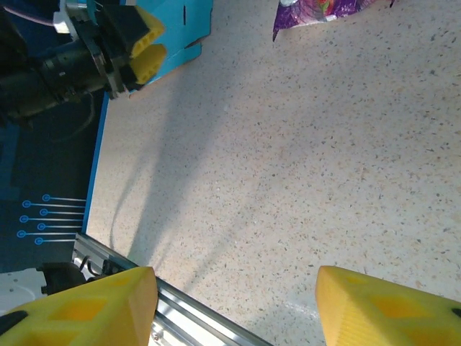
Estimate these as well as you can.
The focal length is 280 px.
Looking down the gripper's axis, the fingertips are behind the purple snack packet by 29.6 centimetres.
To point right at the purple snack packet, I need to shift 6.7 centimetres to the right and 9.8 centimetres up.
